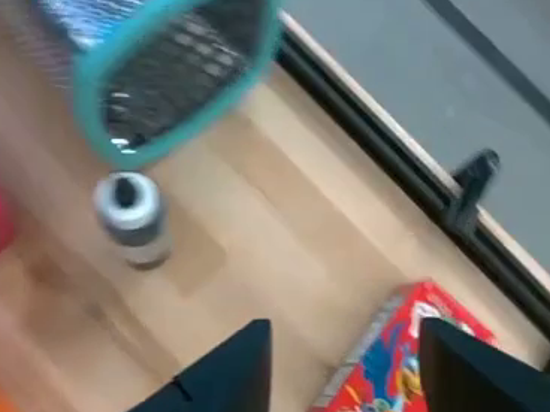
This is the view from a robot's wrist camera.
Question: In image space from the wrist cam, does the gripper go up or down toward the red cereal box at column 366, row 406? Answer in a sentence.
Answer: To line up on the red cereal box, the camera view shows the gripper should go down.

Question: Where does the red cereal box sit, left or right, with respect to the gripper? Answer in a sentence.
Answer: With the gripper as reference, the red cereal box sits to the right.

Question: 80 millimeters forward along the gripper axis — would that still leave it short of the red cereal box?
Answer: yes

